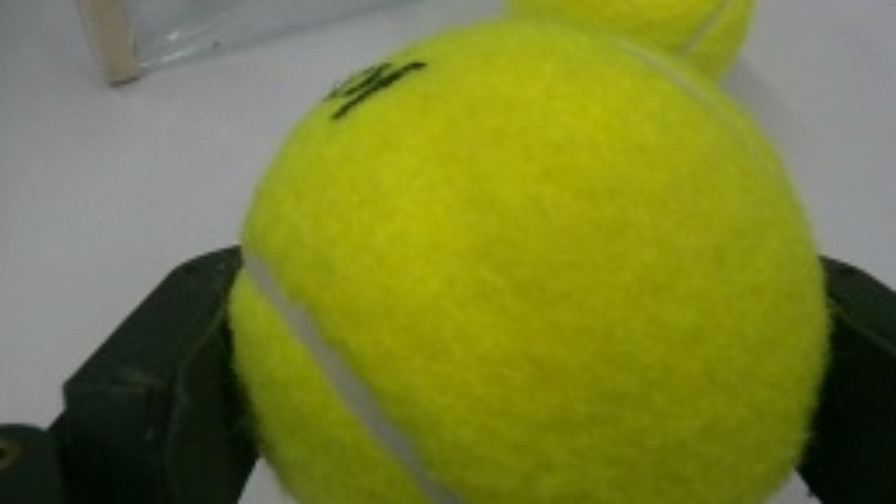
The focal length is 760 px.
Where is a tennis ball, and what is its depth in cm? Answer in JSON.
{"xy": [526, 313], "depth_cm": 6.4}
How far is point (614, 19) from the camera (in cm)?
18.3
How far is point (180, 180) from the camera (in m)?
0.216
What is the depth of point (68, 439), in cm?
6.8
